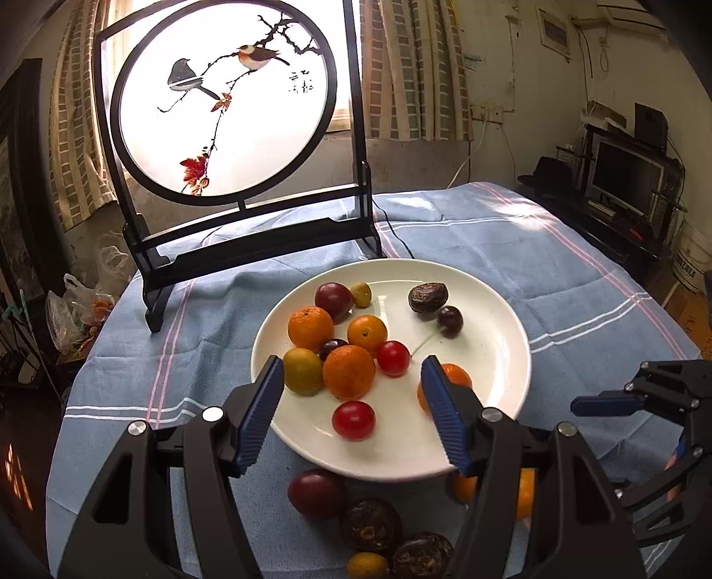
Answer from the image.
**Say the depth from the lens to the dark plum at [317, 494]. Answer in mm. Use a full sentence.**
The photo places the dark plum at [317, 494] at a depth of 137 millimeters.

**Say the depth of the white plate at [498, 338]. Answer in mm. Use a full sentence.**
The photo places the white plate at [498, 338] at a depth of 240 millimeters.

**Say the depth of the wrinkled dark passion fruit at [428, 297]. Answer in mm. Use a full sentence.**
The photo places the wrinkled dark passion fruit at [428, 297] at a depth of 276 millimeters.

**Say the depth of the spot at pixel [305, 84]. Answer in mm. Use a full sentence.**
The photo places the spot at pixel [305, 84] at a depth of 270 millimeters.

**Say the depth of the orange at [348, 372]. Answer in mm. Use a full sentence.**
The photo places the orange at [348, 372] at a depth of 203 millimeters.

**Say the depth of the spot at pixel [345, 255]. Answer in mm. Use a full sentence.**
The photo places the spot at pixel [345, 255] at a depth of 421 millimeters.

